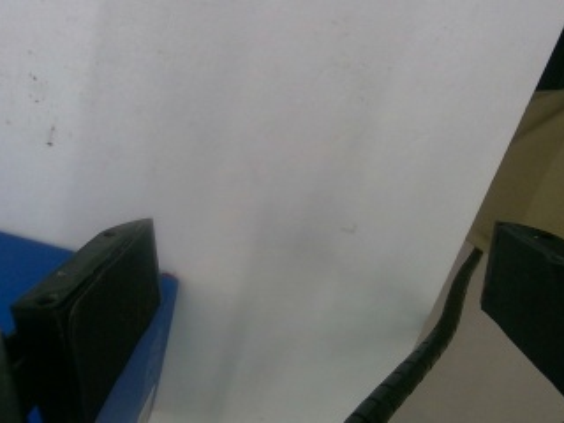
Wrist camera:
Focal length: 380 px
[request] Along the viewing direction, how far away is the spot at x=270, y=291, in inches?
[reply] Maybe 8.5 in.
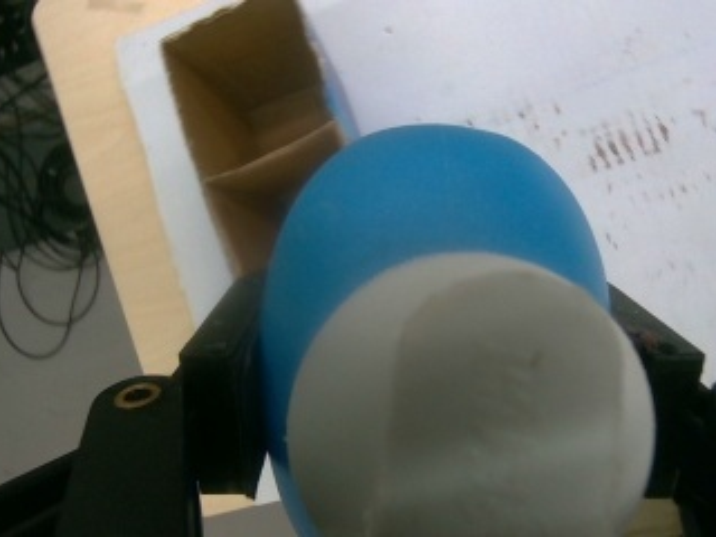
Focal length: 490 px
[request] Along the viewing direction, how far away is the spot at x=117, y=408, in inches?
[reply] Maybe 2.6 in.
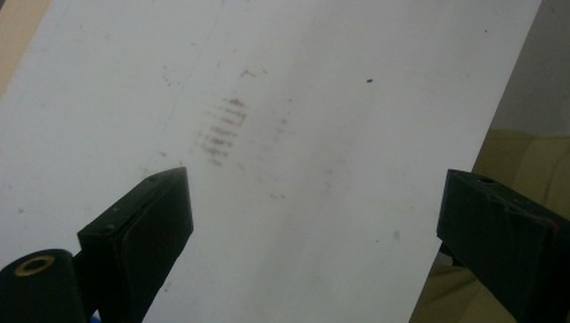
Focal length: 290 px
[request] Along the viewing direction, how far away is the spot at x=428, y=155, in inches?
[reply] Maybe 11.2 in.
